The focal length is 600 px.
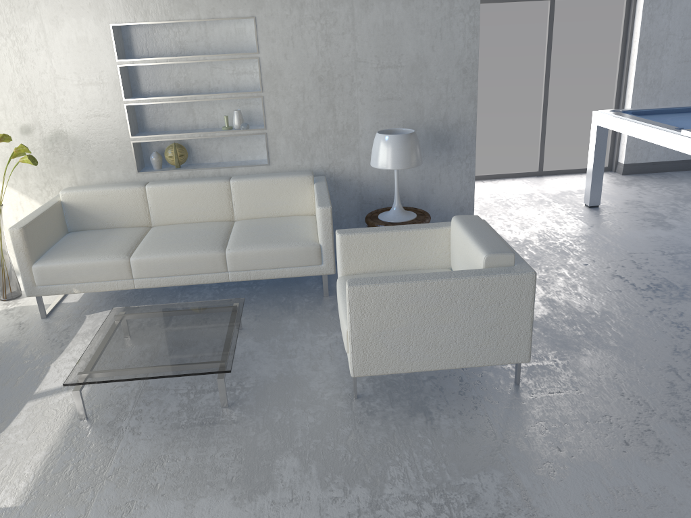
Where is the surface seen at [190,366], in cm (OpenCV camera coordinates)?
(-70, 48, 270)

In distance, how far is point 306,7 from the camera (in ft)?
12.9

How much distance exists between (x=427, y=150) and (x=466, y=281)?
2.04 metres

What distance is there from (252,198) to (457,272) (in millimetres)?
1984

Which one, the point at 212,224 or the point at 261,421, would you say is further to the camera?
the point at 212,224

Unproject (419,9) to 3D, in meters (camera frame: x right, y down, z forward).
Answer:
(0.49, -1.66, 3.98)

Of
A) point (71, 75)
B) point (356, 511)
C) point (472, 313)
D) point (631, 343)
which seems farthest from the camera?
point (71, 75)

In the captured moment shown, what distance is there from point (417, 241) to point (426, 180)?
4.58ft

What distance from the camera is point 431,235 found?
310cm

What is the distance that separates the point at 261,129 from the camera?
4175 mm

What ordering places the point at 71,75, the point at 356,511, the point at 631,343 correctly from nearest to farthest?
the point at 356,511
the point at 631,343
the point at 71,75

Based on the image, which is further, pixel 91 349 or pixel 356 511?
pixel 91 349

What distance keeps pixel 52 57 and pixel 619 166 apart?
17.6ft

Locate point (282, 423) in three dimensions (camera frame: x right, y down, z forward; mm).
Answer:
(-271, 712, 2587)

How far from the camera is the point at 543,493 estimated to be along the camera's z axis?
2.14 meters

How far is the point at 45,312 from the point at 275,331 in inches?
58.6

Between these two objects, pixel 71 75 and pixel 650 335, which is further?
pixel 71 75

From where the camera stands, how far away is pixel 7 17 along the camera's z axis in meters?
3.81

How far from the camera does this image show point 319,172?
4322 mm

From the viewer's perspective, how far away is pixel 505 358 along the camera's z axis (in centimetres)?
263

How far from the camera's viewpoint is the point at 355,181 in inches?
172

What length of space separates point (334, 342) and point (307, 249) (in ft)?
2.20

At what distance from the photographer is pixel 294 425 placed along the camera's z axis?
2.57 meters
